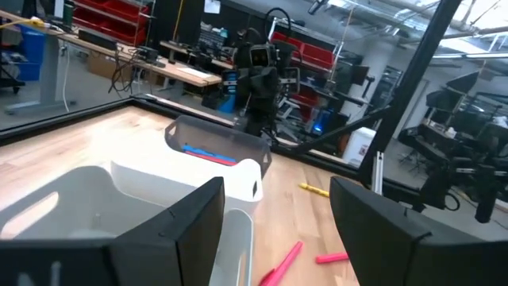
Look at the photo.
**How far left or right, up or down, and forward or back must the fingertips move to reach the pink marker seen at 327,260?
(A) left: 9.5 centimetres, then up: 23.7 centimetres, then forward: 20.4 centimetres (B) left: 9.5 centimetres, then down: 23.7 centimetres, then forward: 20.4 centimetres (C) right: 9.5 centimetres, then up: 23.7 centimetres, then forward: 20.4 centimetres (D) right: 9.5 centimetres, then down: 23.7 centimetres, then forward: 20.4 centimetres**
(D)

